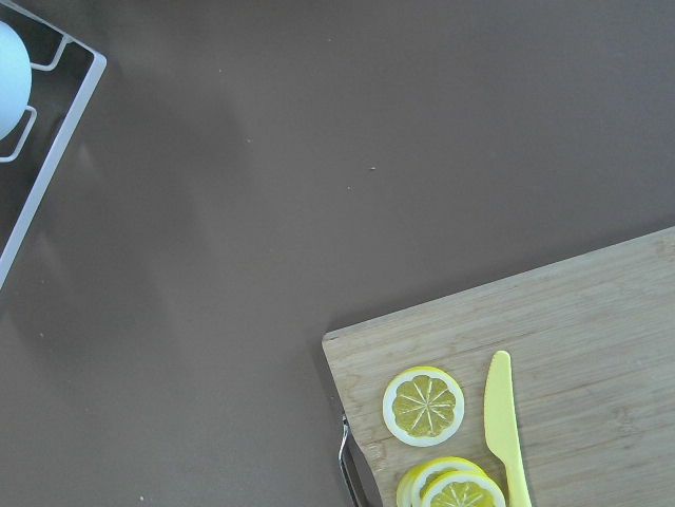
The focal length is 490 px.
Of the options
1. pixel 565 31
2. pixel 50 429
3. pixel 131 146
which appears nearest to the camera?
pixel 565 31

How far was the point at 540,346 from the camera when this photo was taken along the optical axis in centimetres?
33.9

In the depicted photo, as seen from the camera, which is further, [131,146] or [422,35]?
[131,146]

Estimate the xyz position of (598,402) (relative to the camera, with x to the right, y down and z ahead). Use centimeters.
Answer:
(18.1, 10.2, 34.1)

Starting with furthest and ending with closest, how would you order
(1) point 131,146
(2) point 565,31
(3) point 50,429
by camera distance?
1. (3) point 50,429
2. (1) point 131,146
3. (2) point 565,31

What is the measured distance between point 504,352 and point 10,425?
1.279 feet

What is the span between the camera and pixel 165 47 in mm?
347

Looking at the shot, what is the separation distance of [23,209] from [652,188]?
1.482 feet

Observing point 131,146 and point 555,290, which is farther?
point 131,146

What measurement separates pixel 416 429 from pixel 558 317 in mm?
126

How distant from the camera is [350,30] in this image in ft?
1.11

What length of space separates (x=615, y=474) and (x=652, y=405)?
56 mm

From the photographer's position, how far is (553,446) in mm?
346

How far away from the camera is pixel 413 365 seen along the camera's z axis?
347 millimetres

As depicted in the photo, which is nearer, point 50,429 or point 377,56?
point 377,56

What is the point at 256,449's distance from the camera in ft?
1.25

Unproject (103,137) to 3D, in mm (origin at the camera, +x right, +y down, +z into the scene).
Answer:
(-171, -87, 358)

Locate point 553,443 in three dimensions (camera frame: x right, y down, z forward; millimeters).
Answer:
(152, 132, 346)

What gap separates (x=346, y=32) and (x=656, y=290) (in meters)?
0.27

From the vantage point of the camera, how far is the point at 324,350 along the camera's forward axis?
351 millimetres

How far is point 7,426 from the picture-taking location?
0.39 meters

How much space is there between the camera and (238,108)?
349 mm

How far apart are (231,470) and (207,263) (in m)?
0.16
